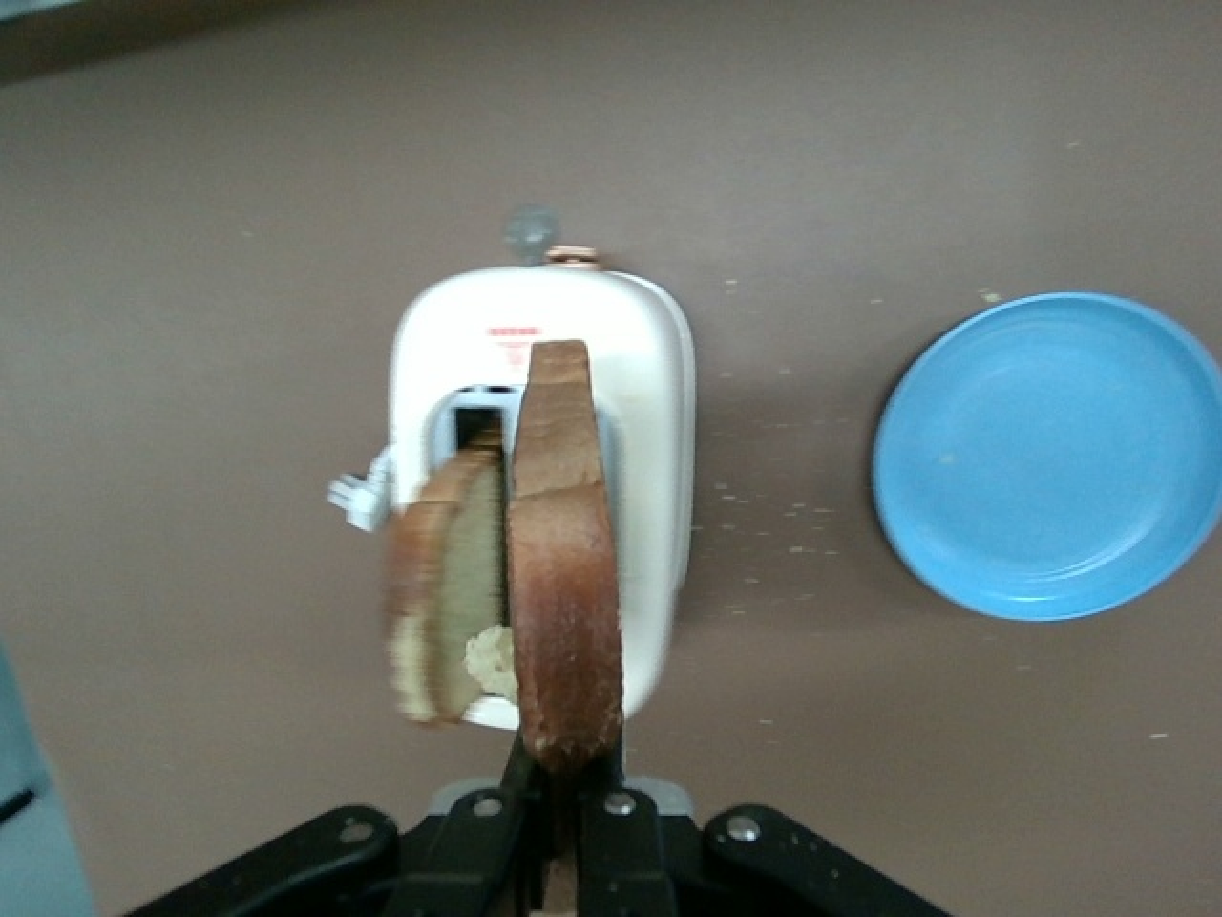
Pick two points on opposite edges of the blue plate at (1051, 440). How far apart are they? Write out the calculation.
True size: about 19.5 cm
Opposite edges: (1048, 295), (1048, 619)
Size in pixels = 619 - 295 = 324 px
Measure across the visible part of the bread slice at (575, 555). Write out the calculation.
True size: about 1.8 cm
Opposite edges: (508, 559), (613, 553)
Size in pixels = sqrt((613 - 508)^2 + (559 - 553)^2) = 105 px
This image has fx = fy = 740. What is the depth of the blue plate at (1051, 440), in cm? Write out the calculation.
Depth = focal length * true size / size in pixels = 740 * 19.5 / 324 = 44.5 cm
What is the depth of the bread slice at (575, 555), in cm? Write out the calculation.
Depth = focal length * true size / size in pixels = 740 * 1.8 / 105 = 12.7 cm
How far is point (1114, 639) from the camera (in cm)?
47.2
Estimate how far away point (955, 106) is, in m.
0.42
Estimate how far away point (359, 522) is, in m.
0.49
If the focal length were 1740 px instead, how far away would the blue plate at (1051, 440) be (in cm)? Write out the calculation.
Depth = focal length * true size / size in pixels = 1740 * 19.5 / 324 = 104.7 cm
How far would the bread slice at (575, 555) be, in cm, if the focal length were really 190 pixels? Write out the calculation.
Depth = focal length * true size / size in pixels = 190 * 1.8 / 105 = 3.3 cm
